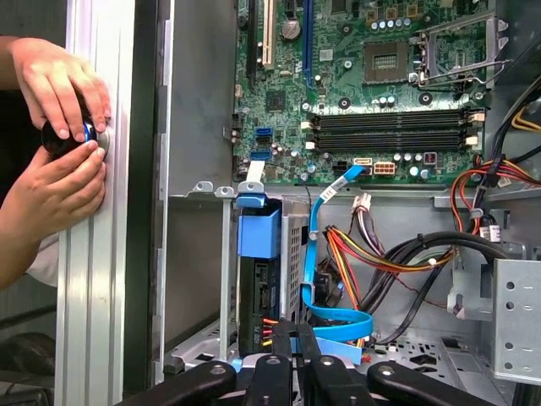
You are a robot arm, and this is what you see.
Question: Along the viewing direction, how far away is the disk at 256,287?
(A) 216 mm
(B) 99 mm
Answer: A

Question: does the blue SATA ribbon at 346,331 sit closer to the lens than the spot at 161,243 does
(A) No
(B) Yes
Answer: B

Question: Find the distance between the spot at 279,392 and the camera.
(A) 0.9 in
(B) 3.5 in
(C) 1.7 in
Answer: B

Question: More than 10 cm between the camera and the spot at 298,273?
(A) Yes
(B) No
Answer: A

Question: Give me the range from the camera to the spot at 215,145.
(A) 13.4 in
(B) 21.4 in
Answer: A

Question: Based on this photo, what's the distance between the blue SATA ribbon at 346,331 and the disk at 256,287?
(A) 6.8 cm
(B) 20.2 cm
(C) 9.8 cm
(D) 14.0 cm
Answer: A

